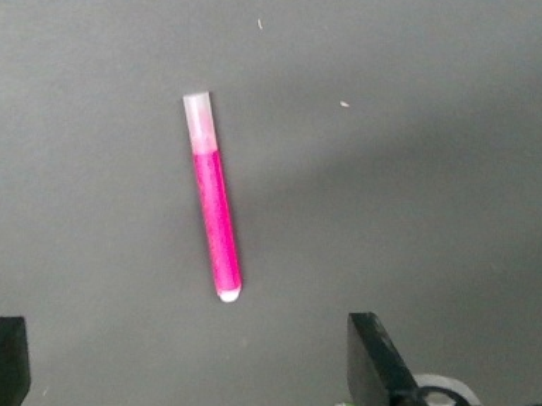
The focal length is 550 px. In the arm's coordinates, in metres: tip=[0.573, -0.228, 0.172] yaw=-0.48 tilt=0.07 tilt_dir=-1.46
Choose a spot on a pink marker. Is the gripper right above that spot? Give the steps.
Pink marker: pixel (206, 155)
Going straight down, the gripper lands at: (196, 198)
Offset right in the image ≈ 0.008 m
Offset up in the image ≈ 0.029 m
Image right, in the arm's axes = (cos(yaw), sin(yaw)) = (cos(-0.48), sin(-0.48)) = (0.887, -0.462)
Image up, in the arm's axes = (-sin(yaw), cos(yaw)) = (0.462, 0.887)
Move = offset right × image right + offset up × image up = 0.008 × (0.887, -0.462) + 0.029 × (0.462, 0.887) = (0.020, 0.022) m
Target = tip + move = (0.573, -0.228) + (0.020, 0.022) = (0.593, -0.206) m
Distance to move = √(0.020² + 0.022²) = 0.030 m
Lined up (within 0.02 m)? 0.030 ≥ 0.02, so no
